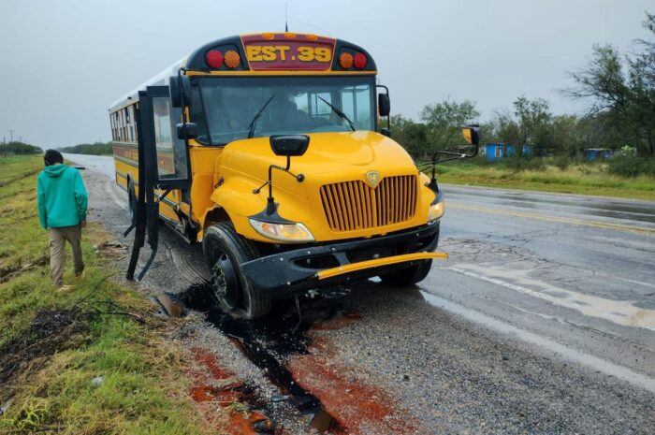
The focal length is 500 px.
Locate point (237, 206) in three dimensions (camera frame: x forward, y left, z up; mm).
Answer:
(4488, 806, 100)

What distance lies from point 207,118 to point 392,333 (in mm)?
2908

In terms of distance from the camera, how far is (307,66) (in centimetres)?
555

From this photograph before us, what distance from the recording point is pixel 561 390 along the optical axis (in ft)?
11.1

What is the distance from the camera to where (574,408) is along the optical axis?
3.15m

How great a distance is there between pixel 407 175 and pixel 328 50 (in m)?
2.01

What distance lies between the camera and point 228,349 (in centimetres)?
414

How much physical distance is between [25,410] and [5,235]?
9050 millimetres

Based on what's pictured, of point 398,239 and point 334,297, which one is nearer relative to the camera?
point 398,239

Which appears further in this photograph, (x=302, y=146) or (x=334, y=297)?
(x=334, y=297)

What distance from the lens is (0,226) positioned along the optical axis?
474 inches

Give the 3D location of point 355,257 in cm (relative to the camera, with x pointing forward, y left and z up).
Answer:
(437, -24, -35)

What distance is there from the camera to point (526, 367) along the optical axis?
371cm

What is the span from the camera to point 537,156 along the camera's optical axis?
89.1ft

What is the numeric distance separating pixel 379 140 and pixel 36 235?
7399mm

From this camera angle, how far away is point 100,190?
1850 cm

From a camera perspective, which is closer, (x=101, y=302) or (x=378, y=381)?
(x=378, y=381)

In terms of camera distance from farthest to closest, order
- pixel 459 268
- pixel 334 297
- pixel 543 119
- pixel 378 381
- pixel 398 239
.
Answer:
pixel 543 119
pixel 459 268
pixel 334 297
pixel 398 239
pixel 378 381

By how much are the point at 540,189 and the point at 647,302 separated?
556 inches

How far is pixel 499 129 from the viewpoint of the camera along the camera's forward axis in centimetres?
2900

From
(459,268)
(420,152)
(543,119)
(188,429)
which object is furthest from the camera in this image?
(420,152)

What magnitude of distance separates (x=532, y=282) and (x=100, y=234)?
24.5ft

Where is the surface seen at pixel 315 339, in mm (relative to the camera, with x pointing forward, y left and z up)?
(4328, 101, -1047)
